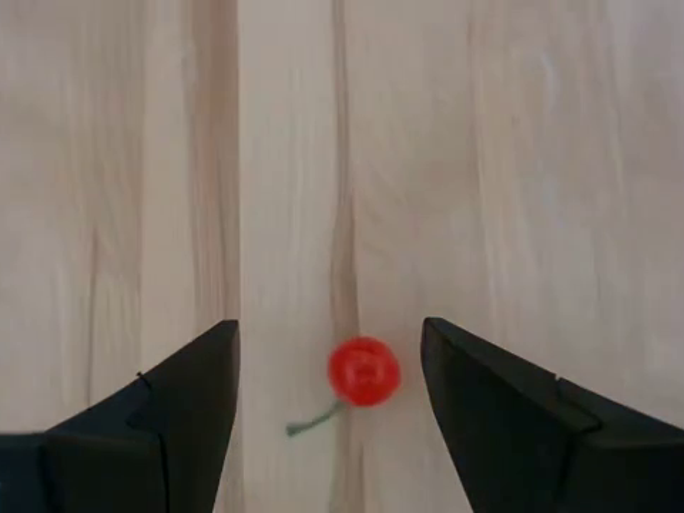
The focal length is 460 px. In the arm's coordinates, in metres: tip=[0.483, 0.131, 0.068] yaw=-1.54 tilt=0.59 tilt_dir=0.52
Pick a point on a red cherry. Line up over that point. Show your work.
Red cherry: at (365, 372)
Where the gripper would land: (362, 336)
Offset right in the picture ≈ 0.002 m
Offset up in the picture ≈ -0.012 m
Picture right, in the arm's axes = (cos(yaw), sin(yaw)) = (cos(-1.54), sin(-1.54)) = (0.031, -1.000)
Picture up, in the arm's axes = (-sin(yaw), cos(yaw)) = (1.000, 0.031)
Move = offset right * picture right + offset up * picture up = 0.002 * (0.031, -1.000) + (-0.012) * (1.000, 0.031) = (-0.012, -0.002) m
Goal = tip + move = (0.483, 0.131) + (-0.012, -0.002) = (0.471, 0.129) m
Length of the move = sqrt((-0.012)^2 + (-0.002)^2) = 0.012 m
Lined up to begin with (within 0.02 m)? 0.012 < 0.02, so yes
